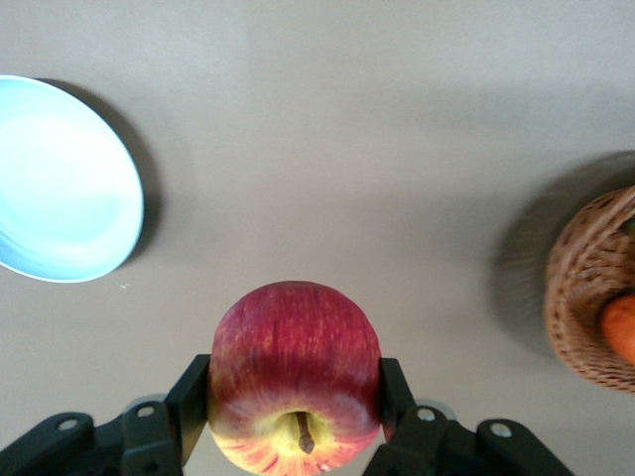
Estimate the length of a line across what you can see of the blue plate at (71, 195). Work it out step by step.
Actual size ≈ 18.7 cm
Opposite edges: (71, 95), (71, 282)
Size in the image = 282 - 95 = 187 px
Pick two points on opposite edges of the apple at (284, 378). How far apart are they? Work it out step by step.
Actual size ≈ 6.2 cm
Opposite edges: (207, 378), (379, 378)
Size in the image = 379 - 207 = 172 px
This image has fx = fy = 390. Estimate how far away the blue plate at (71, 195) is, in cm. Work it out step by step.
Distance = focal length · actual size / size in the image = 390 · 18.7 / 187 = 39.0 cm
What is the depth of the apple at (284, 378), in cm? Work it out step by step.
Distance = focal length · actual size / size in the image = 390 · 6.2 / 172 = 14.1 cm
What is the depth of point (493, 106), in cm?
34.5
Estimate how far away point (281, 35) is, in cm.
32.7
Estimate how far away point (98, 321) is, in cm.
44.7
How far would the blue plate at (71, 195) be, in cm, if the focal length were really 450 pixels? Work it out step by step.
Distance = focal length · actual size / size in the image = 450 · 18.7 / 187 = 45.0 cm
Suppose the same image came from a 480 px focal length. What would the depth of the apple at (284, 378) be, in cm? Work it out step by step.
Distance = focal length · actual size / size in the image = 480 · 6.2 / 172 = 17.3 cm
